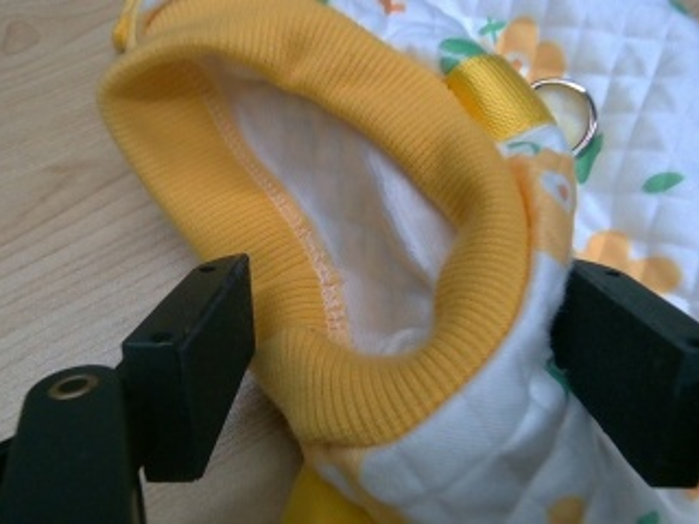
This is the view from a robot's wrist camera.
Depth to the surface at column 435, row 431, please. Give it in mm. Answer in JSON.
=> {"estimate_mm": 73}
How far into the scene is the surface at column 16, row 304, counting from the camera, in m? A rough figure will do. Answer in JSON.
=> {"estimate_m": 0.12}
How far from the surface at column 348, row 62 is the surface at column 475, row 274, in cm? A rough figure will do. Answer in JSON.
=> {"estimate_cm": 5}
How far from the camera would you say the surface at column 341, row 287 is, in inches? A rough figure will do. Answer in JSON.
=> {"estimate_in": 4}
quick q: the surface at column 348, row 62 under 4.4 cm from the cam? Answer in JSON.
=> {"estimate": false}
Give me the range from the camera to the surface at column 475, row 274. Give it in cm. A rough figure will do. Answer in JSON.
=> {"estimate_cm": 8}
